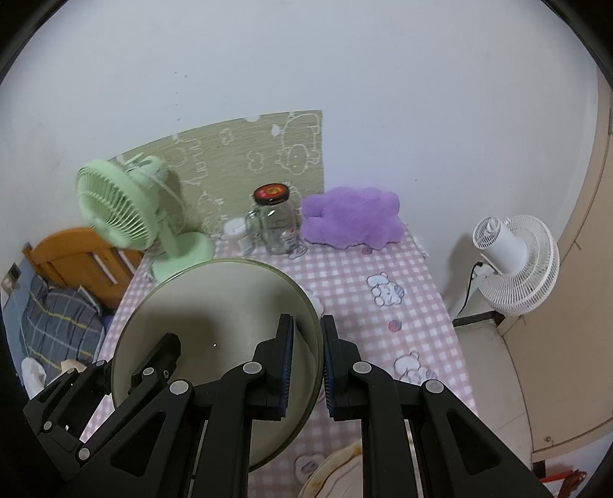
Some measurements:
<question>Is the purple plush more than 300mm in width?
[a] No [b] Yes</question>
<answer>a</answer>
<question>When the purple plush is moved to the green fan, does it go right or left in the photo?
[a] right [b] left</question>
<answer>b</answer>
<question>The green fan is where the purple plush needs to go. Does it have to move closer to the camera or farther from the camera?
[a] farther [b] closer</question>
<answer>b</answer>
